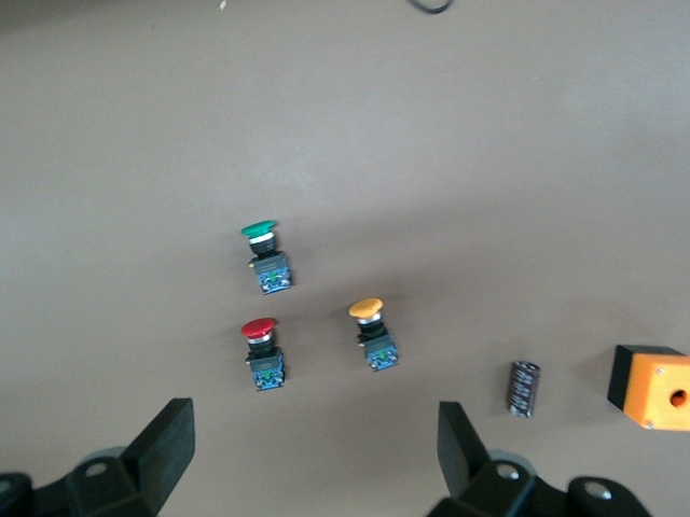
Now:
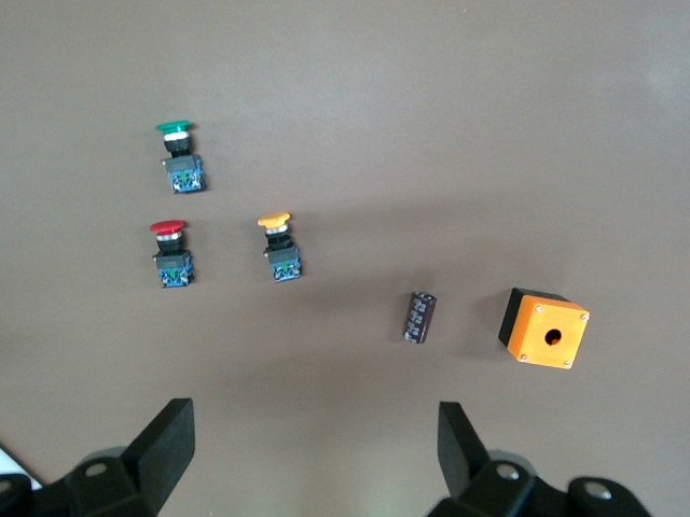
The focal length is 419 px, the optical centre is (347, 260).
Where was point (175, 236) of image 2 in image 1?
[266, 337]
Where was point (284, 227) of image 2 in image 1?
[377, 316]
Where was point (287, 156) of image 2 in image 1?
[371, 242]
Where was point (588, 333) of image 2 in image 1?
out of view
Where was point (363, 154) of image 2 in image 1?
[448, 230]
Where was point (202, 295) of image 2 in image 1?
[297, 394]
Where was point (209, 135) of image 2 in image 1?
[292, 230]
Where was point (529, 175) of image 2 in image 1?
[620, 228]
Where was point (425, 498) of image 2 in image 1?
out of view
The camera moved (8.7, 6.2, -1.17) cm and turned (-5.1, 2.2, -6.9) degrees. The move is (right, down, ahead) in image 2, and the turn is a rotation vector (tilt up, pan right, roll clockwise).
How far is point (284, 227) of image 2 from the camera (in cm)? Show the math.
Match in image 1: (377, 316)
Lens distortion: small
Corrected for the turn = (377, 316) rotated by (5.1, -2.2, 6.9) degrees = (356, 281)
Shift in x = 356 - 284 = 72 px
Pixels from centre = 356 - 347 = 9 px
Depth = (focal length * move right - pixels from centre * move ahead) / shift = (419 * 8.7 - 9 * (-1.17)) / 72 = (3645.3 - (-10.53)) / 72 = 3655.83 / 72 = 50.8 cm
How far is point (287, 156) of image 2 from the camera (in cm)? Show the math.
Match in image 1: (371, 242)
Lens distortion: small
Corrected for the turn = (371, 242) rotated by (5.1, -2.2, 6.9) degrees = (359, 207)
Shift in x = 359 - 287 = 72 px
Pixels from centre = 359 - 347 = 12 px
Depth = (focal length * move right - pixels from centre * move ahead) / shift = (419 * 8.7 - 12 * (-1.17)) / 72 = (3645.3 - (-14.04)) / 72 = 3659.34 / 72 = 50.8 cm
